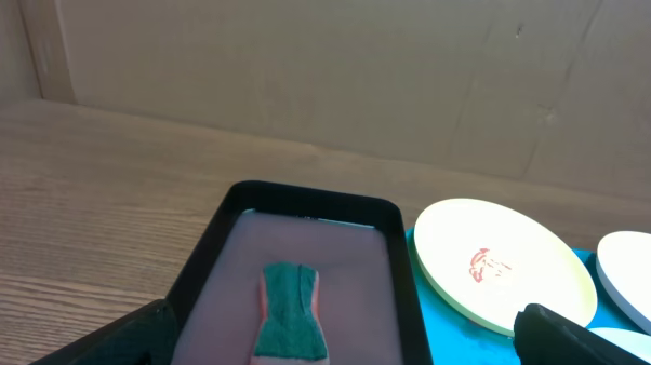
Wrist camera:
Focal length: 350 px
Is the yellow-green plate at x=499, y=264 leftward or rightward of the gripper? right
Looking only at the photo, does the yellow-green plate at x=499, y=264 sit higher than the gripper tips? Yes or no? yes
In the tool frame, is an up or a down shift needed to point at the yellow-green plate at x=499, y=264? down
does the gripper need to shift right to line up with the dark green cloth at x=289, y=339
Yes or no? no
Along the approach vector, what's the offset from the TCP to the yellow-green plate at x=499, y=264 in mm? 233
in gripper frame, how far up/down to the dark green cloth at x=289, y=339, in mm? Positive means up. -125
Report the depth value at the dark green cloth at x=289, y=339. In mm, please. 243
